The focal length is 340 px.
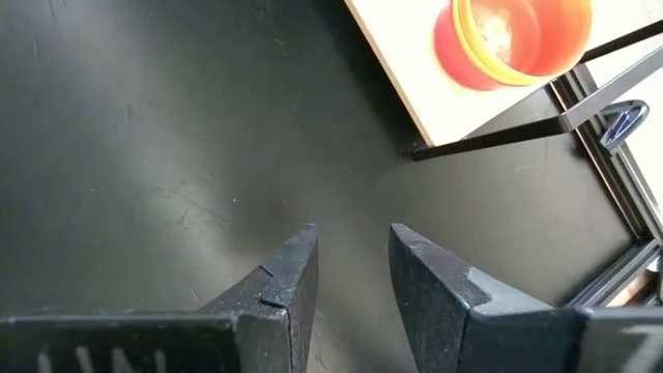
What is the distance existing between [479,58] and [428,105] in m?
0.065

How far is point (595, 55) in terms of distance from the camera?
1.095 feet

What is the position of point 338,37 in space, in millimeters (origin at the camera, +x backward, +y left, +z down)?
(-355, -9, -158)

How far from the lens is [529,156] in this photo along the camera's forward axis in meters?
0.399

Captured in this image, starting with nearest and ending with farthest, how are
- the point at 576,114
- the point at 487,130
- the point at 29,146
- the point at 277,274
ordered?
the point at 277,274 → the point at 576,114 → the point at 29,146 → the point at 487,130

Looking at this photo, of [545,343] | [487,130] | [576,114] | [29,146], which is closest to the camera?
[545,343]

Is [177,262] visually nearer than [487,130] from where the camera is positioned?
Yes

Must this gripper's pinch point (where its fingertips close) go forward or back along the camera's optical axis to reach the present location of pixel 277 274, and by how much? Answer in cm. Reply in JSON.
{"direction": "back", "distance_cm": 3.8}

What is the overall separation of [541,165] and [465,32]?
0.715ft

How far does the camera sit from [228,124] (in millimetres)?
323

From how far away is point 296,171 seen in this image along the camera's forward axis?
13.23 inches

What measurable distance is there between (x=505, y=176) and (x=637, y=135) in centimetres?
18.8

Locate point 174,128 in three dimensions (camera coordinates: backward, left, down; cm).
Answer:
(-31.2, 14.4, -5.4)

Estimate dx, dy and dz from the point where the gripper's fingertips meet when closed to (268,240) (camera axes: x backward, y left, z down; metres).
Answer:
(-0.218, 0.070, 0.034)

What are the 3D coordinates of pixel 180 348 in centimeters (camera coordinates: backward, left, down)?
(-3.5, 1.6, 1.7)

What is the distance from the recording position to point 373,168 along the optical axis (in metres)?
0.358

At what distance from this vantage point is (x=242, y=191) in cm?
32.3

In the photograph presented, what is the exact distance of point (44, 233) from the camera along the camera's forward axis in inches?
11.24

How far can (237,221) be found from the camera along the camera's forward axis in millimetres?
321

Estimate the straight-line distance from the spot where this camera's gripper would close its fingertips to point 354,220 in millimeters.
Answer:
241

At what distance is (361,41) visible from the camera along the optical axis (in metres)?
0.360

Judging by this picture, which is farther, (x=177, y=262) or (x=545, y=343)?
(x=177, y=262)

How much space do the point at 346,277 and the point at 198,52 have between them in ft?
0.866

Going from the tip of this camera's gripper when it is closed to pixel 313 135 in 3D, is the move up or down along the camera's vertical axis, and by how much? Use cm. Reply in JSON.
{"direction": "up", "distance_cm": 7.1}

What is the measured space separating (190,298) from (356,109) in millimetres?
248

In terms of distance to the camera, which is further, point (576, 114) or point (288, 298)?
point (576, 114)

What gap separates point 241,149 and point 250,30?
0.121 m
